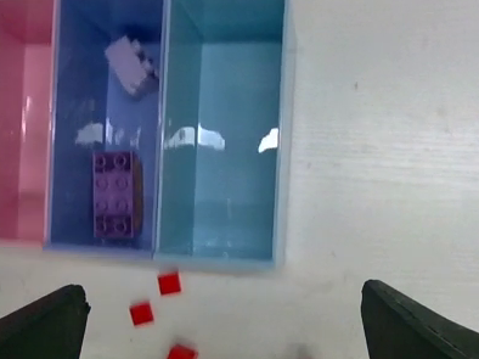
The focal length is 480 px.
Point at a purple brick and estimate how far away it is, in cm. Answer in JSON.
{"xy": [117, 169], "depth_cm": 35.2}
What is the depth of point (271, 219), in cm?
35.0
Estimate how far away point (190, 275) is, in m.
0.365
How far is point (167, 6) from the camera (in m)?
0.291
